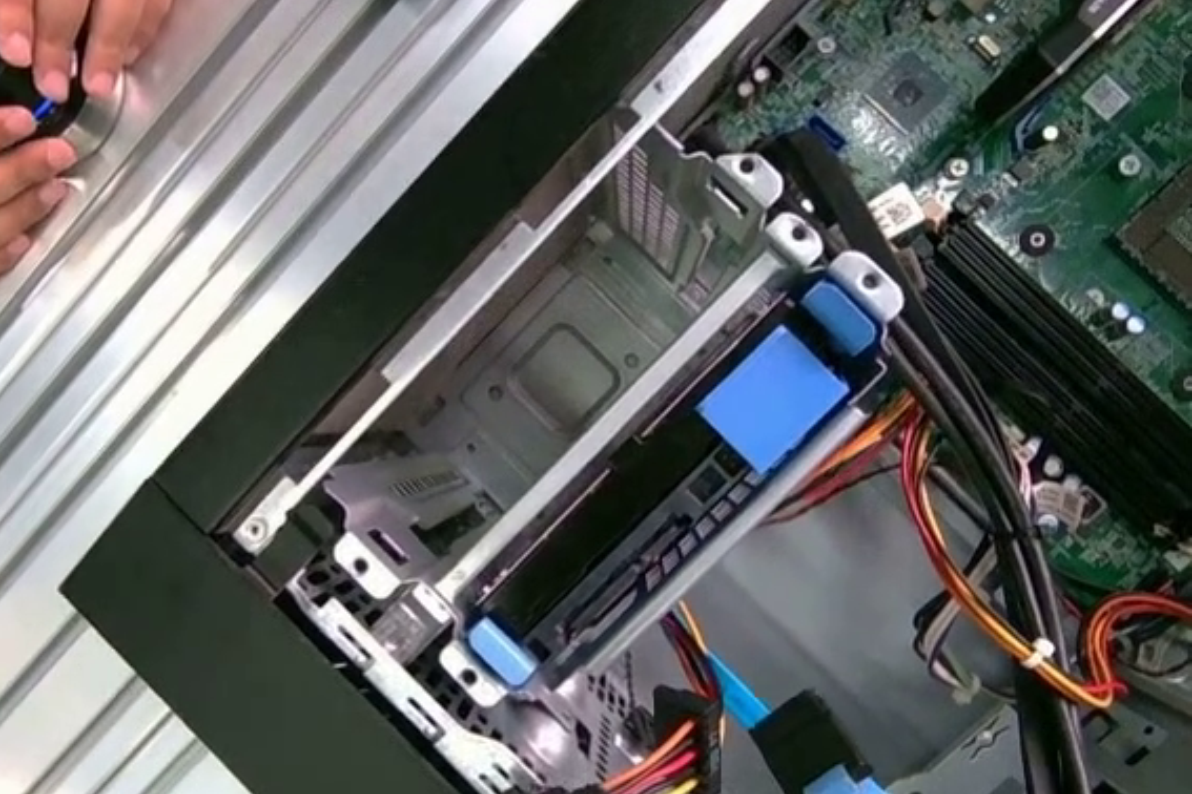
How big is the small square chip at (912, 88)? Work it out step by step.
Real size ≈ 2.3 cm
Opposite edges: (885, 116), (931, 70)
Size in pixels = √((931 − 885)² + (116 − 70)²) = 65 px
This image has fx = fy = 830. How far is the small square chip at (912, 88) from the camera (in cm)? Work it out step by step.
Distance = focal length × real size / size in pixels = 830 × 2.3 / 65 = 29.4 cm
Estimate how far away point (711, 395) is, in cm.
18.0
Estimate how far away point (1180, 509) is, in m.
0.294
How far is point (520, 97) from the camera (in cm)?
16.7
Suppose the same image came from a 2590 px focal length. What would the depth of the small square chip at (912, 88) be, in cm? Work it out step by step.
Distance = focal length × real size / size in pixels = 2590 × 2.3 / 65 = 91.6 cm
